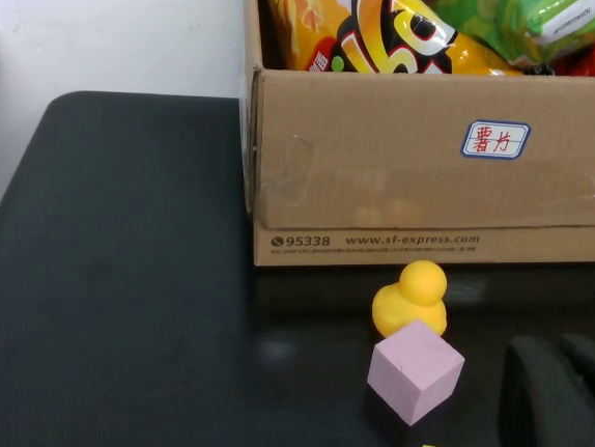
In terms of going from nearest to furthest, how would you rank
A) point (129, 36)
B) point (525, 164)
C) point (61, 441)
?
1. point (61, 441)
2. point (525, 164)
3. point (129, 36)

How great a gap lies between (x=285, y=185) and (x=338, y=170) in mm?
34

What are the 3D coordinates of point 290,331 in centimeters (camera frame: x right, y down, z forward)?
(-0.4, 7.0, 40.4)

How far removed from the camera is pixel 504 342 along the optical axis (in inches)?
16.56

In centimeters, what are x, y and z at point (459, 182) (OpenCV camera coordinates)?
(10.4, -2.7, 40.0)

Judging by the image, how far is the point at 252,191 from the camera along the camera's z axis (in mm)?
401

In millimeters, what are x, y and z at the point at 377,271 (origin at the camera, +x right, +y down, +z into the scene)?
(59, 35, 454)

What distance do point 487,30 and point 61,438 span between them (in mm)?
350

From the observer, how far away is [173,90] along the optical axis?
617 mm

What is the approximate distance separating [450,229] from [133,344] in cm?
22.3

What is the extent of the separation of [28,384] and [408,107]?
10.56 inches

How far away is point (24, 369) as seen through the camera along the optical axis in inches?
14.54

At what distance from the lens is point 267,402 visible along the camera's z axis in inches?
14.27

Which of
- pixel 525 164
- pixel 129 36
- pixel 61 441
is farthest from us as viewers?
pixel 129 36

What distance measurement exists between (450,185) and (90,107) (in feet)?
1.194

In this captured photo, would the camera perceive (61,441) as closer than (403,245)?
Yes

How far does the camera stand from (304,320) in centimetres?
41.2

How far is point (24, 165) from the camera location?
52.1 cm

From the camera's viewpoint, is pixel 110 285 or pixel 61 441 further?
pixel 110 285

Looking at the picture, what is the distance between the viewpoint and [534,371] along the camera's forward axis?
9.5cm

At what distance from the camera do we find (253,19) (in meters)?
0.404

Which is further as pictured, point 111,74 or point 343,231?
point 111,74

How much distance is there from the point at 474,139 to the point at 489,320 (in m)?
0.135
